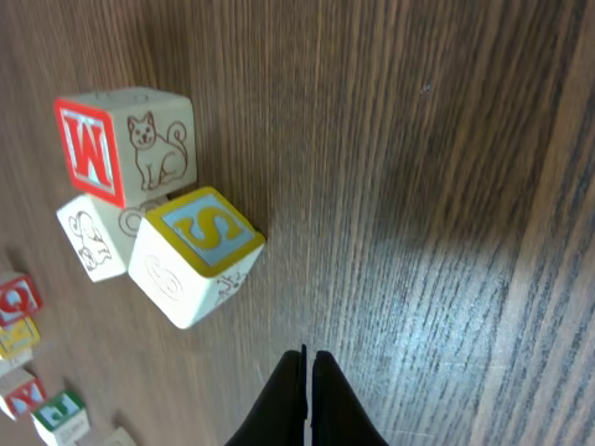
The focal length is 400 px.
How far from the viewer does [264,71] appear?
0.113 metres

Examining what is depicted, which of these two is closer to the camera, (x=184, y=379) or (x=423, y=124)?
(x=423, y=124)

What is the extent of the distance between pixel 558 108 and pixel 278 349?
124 millimetres

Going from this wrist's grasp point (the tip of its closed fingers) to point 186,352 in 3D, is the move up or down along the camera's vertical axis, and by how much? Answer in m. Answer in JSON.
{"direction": "down", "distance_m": 0.030}

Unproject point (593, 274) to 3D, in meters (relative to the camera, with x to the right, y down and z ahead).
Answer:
(0.064, 0.011, 0.085)

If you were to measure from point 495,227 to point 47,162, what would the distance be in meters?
0.213

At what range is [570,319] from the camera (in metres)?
0.091

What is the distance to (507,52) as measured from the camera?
3.11 inches

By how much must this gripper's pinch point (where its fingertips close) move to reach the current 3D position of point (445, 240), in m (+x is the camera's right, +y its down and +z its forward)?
(0.035, -0.030, 0.007)

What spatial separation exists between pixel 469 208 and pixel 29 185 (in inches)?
9.51

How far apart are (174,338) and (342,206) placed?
13.2 cm

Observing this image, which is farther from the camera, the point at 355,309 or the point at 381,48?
the point at 355,309

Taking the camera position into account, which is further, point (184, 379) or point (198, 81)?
point (184, 379)

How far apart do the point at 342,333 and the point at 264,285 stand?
0.034 metres

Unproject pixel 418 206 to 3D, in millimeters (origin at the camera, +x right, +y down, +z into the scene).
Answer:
(31, -4, 102)

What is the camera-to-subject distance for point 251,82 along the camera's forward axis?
0.117 metres

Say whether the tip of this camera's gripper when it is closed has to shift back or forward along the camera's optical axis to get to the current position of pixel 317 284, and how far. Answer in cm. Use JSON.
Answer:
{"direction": "forward", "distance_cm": 3.8}

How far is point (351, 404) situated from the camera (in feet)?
0.218

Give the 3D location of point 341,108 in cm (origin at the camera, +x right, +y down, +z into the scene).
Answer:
(1.1, -3.0, 10.4)

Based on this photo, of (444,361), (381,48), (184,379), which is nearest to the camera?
(381,48)

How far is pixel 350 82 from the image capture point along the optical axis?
0.329 feet

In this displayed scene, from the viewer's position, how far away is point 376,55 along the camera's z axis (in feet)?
0.308

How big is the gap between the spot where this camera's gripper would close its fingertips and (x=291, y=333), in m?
0.055

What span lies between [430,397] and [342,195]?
0.226 feet

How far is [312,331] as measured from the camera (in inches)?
5.61

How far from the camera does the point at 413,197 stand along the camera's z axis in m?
0.102

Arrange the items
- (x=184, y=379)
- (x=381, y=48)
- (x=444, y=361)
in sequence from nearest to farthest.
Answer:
(x=381, y=48) → (x=444, y=361) → (x=184, y=379)
